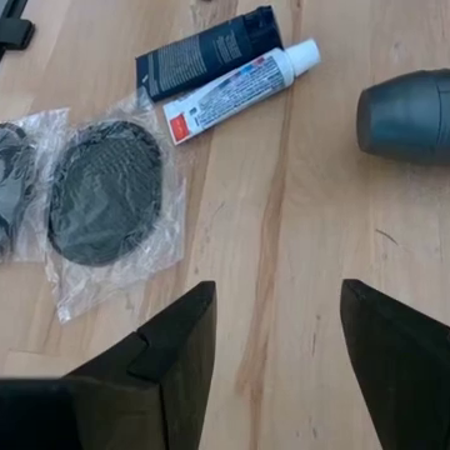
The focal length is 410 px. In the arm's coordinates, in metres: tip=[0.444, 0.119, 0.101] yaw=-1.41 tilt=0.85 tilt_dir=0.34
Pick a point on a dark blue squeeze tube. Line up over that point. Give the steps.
Dark blue squeeze tube: at (201, 56)
Spot straight below the gripper: (303, 356)
Offset right in the image ≈ -0.048 m
Offset up in the image ≈ 0.179 m
Image right, in the arm's axes = (cos(yaw), sin(yaw)) = (cos(-1.41), sin(-1.41)) = (0.160, -0.987)
Image up, in the arm's axes = (-sin(yaw), cos(yaw)) = (0.987, 0.160)
Move = offset right × image right + offset up × image up = -0.048 × (0.160, -0.987) + 0.179 × (0.987, 0.160) = (0.169, 0.076) m
Target = tip + move = (0.444, 0.119) + (0.169, 0.076) = (0.613, 0.195) m
Length of the move = √(0.169² + 0.076²) = 0.185 m
Lined up already (within 0.02 m)? 0.185 ≥ 0.02, so no
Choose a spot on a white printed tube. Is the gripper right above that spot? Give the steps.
White printed tube: at (268, 74)
Spot straight below the gripper: (303, 356)
Offset right in the image ≈ -0.007 m
Offset up in the image ≈ 0.157 m
Image right, in the arm's axes = (cos(yaw), sin(yaw)) = (cos(-1.41), sin(-1.41)) = (0.160, -0.987)
Image up, in the arm's axes = (-sin(yaw), cos(yaw)) = (0.987, 0.160)
Move = offset right × image right + offset up × image up = -0.007 × (0.160, -0.987) + 0.157 × (0.987, 0.160) = (0.154, 0.032) m
Target = tip + move = (0.444, 0.119) + (0.154, 0.032) = (0.598, 0.151) m
Length of the move = √(0.154² + 0.032²) = 0.157 m
Lined up (within 0.02 m)? 0.157 ≥ 0.02, so no
